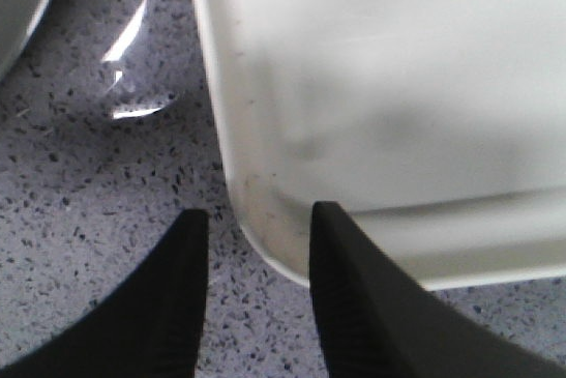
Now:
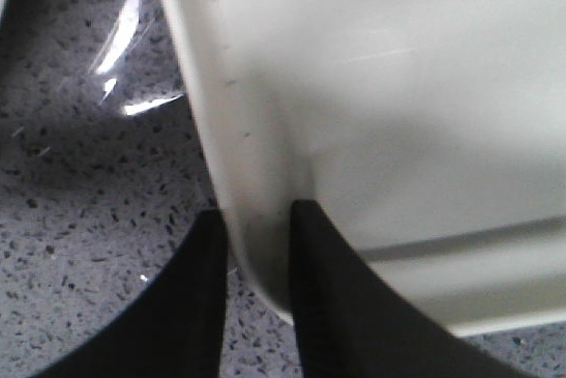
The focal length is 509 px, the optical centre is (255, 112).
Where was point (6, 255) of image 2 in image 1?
[25, 204]
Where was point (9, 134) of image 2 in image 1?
[39, 93]
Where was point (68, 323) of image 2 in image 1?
[76, 272]
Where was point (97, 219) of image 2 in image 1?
[111, 175]
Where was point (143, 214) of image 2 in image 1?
[153, 173]
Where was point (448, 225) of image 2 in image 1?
[423, 197]
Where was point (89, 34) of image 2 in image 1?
[119, 7]
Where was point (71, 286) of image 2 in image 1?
[82, 237]
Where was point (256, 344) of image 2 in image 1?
[244, 300]
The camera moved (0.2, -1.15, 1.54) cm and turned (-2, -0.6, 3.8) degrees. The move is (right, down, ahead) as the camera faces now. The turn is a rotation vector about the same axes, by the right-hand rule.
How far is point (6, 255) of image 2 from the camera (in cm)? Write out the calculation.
Match in image 1: (25, 204)
Lens distortion: small
With the camera's turn undone = (25, 204) rotated by (2, 0.6, -3.8) degrees = (39, 200)
Parallax in y = 200 - 255 = -55 px
Pixels from centre = 200 - 112 = 88 px
Depth = (focal length * move down - pixels from centre * move ahead) / parallax = (509 * (-1.15) - 88 * 1.54) / (-55) = (-585.35 - 135.52) / (-55) = -720.87 / (-55) = 13.1 cm
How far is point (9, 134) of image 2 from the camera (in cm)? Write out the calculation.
Match in image 1: (39, 93)
Lens distortion: small
With the camera's turn undone = (39, 93) rotated by (2, 0.6, -3.8) degrees = (44, 89)
Parallax in y = 89 - 134 = -45 px
Pixels from centre = 89 - 112 = -23 px
Depth = (focal length * move down - pixels from centre * move ahead) / parallax = (509 * (-1.15) - (-23) * 1.54) / (-45) = (-585.35 - (-35.42)) / (-45) = -549.93 / (-45) = 12.2 cm
